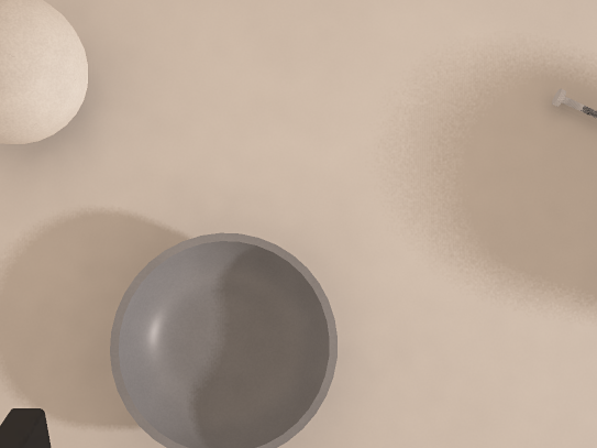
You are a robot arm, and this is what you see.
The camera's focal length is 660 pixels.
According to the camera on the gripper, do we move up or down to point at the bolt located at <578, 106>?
up
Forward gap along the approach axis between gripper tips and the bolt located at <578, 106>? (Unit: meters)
0.177 metres
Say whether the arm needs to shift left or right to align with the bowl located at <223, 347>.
left
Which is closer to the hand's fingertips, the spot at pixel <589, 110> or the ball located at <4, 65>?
the ball located at <4, 65>
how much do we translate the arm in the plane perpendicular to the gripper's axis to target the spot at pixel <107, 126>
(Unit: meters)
0.085 metres left, then 0.025 metres up
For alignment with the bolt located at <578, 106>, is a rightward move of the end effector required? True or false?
true
